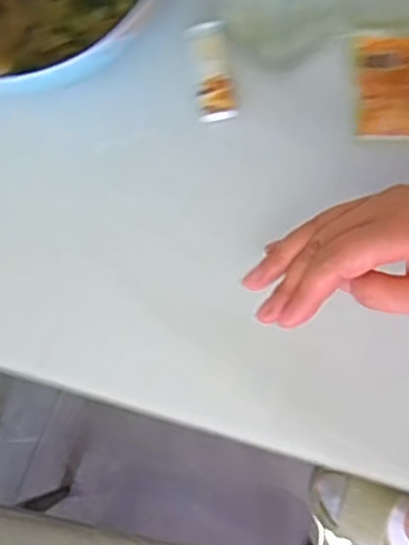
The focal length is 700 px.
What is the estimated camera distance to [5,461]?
4.015ft

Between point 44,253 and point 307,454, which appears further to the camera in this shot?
point 44,253

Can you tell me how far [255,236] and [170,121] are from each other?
109mm

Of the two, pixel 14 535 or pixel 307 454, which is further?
pixel 14 535

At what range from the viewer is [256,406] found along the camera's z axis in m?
0.470

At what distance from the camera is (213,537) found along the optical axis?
1.189 meters

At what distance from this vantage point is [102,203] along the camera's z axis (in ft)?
1.712

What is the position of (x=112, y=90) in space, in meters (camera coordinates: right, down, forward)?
(-0.070, -0.140, 0.529)

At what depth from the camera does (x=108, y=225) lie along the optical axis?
0.519 m

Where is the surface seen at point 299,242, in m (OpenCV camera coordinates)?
(0.052, -0.017, 0.377)

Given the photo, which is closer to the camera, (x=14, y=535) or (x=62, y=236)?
(x=62, y=236)

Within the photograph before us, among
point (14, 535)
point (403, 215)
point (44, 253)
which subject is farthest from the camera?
point (14, 535)

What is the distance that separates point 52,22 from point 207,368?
27.1 centimetres

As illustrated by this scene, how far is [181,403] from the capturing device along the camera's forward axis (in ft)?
1.554

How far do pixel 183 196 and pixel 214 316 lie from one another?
94mm

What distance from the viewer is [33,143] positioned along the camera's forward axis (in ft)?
1.760

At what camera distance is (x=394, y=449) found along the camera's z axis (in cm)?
45.6

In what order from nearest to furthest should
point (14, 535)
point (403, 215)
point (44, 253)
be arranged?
point (403, 215), point (44, 253), point (14, 535)

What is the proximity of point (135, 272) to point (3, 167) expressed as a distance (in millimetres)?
133

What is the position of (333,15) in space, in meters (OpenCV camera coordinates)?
(0.096, -0.192, 0.501)

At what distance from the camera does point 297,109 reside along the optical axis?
0.510m

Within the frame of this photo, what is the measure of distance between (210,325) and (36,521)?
0.391m

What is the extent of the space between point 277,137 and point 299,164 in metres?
0.027
